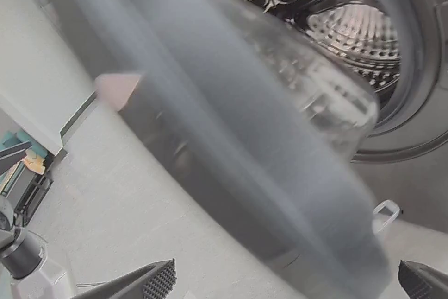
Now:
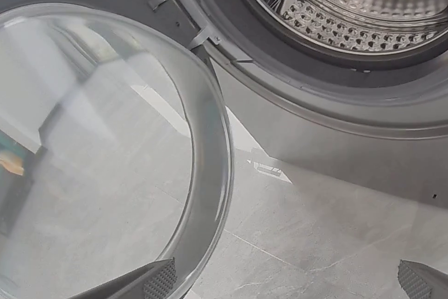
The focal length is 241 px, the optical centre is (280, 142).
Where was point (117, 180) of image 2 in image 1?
[135, 185]
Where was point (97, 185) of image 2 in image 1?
[116, 188]
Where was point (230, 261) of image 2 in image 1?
[230, 259]
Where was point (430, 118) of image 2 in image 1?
[381, 148]
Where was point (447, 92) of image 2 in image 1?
[387, 129]
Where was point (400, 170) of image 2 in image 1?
[370, 188]
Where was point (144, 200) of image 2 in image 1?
[159, 204]
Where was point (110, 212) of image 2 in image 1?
[127, 213]
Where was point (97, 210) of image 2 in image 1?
[115, 211]
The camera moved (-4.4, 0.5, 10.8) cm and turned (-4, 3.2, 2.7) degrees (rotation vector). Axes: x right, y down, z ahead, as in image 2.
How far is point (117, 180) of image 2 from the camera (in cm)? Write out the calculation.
Match in image 1: (135, 185)
Lens distortion: too large to triangulate
Depth ≈ 99.4 cm
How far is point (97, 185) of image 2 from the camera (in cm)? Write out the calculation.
Match in image 1: (116, 188)
Lens distortion: too large to triangulate
Depth ≈ 104.6 cm
